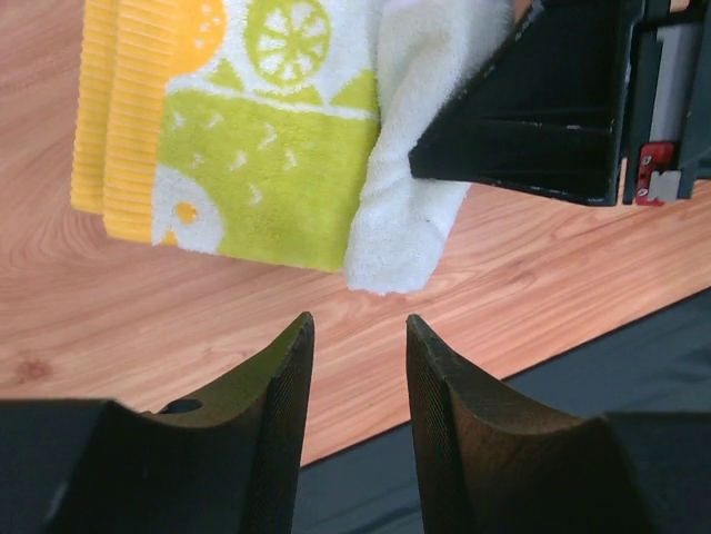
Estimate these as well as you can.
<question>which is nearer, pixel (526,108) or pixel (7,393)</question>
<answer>Pixel (526,108)</answer>
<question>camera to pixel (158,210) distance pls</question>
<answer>7 inches</answer>
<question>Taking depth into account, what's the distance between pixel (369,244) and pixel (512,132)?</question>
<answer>3 inches</answer>
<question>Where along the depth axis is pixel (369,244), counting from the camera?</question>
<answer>7 inches</answer>
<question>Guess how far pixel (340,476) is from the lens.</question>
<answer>10 inches</answer>
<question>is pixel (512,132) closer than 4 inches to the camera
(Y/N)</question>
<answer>N</answer>
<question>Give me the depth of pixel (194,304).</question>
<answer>8 inches</answer>
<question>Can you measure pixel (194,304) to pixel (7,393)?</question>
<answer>4 inches</answer>
